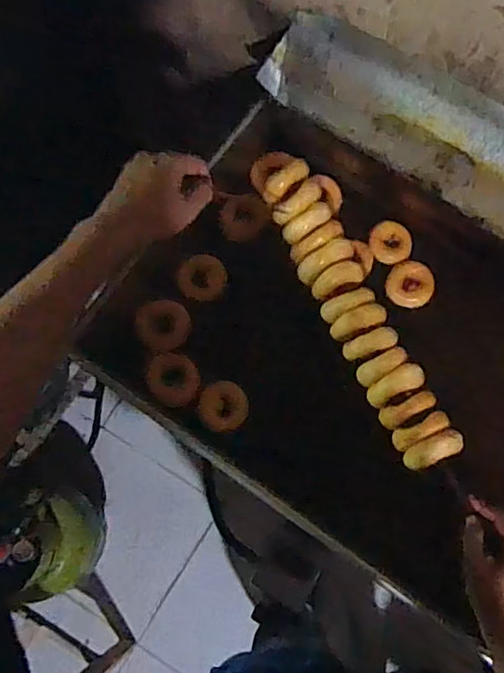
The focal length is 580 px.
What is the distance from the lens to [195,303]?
892 mm

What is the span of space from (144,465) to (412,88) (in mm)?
1122

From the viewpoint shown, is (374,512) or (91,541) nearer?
(374,512)

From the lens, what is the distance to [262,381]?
911mm

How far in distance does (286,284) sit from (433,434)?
346 millimetres

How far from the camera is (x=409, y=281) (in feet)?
2.79

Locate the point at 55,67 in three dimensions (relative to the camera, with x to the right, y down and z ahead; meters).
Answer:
(-0.291, -0.402, 0.898)

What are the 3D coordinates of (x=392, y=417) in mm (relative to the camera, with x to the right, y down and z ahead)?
(177, 102, 704)

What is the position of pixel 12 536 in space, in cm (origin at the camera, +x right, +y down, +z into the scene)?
(-46.0, 39.1, 115.4)

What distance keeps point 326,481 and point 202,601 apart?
730 millimetres

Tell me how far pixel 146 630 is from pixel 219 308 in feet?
3.21

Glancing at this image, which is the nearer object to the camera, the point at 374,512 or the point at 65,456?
the point at 374,512

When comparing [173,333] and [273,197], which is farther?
[173,333]

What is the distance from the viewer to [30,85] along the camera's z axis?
2.847ft

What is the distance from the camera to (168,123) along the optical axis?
1103 mm

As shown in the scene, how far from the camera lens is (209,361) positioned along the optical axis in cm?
90.3

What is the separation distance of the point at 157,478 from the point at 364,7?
118.1 centimetres

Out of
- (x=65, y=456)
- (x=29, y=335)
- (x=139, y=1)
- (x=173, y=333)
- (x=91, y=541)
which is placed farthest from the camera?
(x=65, y=456)

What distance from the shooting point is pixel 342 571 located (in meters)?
0.85

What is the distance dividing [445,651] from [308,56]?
83.5cm

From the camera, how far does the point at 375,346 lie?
720mm

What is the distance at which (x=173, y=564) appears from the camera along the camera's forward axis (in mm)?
1483

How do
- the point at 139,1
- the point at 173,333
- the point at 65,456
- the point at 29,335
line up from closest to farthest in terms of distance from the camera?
the point at 29,335 → the point at 173,333 → the point at 139,1 → the point at 65,456
